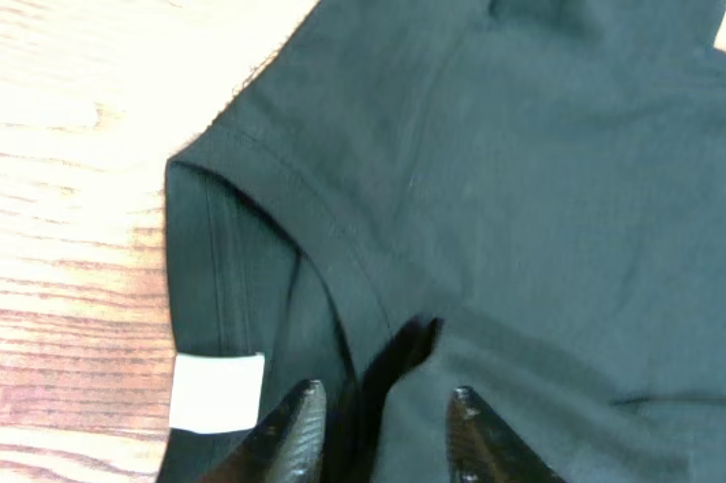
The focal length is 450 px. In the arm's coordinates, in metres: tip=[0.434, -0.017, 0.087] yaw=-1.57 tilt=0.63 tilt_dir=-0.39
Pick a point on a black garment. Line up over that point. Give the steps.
Black garment: at (506, 165)
Where the gripper would land: (325, 353)
Gap right in the image ≈ 0.088 m
Gap up in the image ≈ 0.089 m
Image right, in the arm's axes = (cos(yaw), sin(yaw)) = (cos(-1.57), sin(-1.57)) = (0.001, -1.000)
Image up, in the arm's axes = (-sin(yaw), cos(yaw)) = (1.000, 0.001)
Move = gap right · image right + gap up · image up = 0.088 · (0.001, -1.000) + 0.089 · (1.000, 0.001) = (0.089, -0.088) m
Target = tip + move = (0.434, -0.017) + (0.089, -0.088) = (0.523, -0.105) m
Distance to move = √(0.089² + (-0.088)²) = 0.125 m
Already lined up (within 0.02 m)? 0.125 ≥ 0.02, so no
